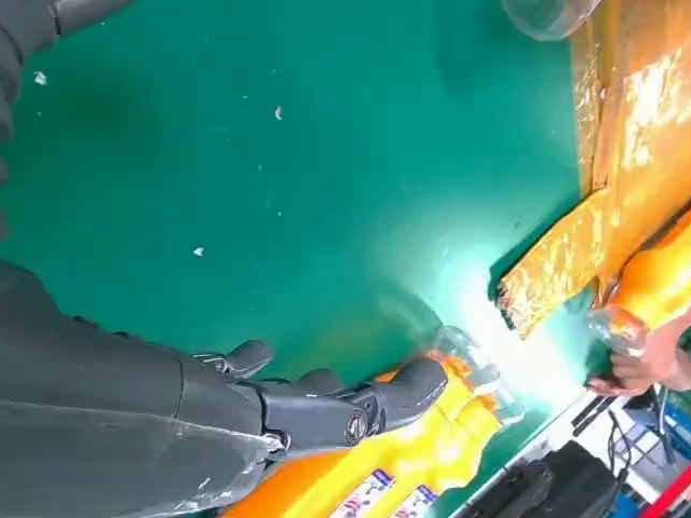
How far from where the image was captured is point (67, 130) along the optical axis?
0.17m

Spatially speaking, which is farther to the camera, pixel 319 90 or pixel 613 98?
pixel 613 98

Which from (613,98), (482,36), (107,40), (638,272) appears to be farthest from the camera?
(638,272)

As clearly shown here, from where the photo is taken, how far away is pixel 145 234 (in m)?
0.21

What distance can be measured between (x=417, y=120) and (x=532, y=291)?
249 millimetres

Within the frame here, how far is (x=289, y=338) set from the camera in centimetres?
30.9

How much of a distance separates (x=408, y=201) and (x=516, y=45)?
0.11 m

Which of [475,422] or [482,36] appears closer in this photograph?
[482,36]

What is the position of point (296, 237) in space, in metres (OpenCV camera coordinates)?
(-0.028, -0.012, 0.265)

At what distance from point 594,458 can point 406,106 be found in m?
0.87

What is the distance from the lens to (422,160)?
0.945 feet

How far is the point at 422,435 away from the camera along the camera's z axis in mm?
360

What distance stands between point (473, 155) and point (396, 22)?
11.4 centimetres

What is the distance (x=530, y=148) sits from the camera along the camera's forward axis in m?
0.34

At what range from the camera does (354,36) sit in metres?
0.22

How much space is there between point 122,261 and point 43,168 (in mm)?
54

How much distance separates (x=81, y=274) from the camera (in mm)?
206

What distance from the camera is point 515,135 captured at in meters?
0.33

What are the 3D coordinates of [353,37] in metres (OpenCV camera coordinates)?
(0.004, -0.104, 0.219)

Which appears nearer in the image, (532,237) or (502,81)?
(502,81)

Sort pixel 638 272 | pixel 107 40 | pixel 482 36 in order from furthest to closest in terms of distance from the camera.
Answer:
pixel 638 272 > pixel 482 36 > pixel 107 40

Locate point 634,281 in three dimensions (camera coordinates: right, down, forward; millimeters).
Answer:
(319, 25, 526)

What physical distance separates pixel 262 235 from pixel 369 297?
11.0 cm
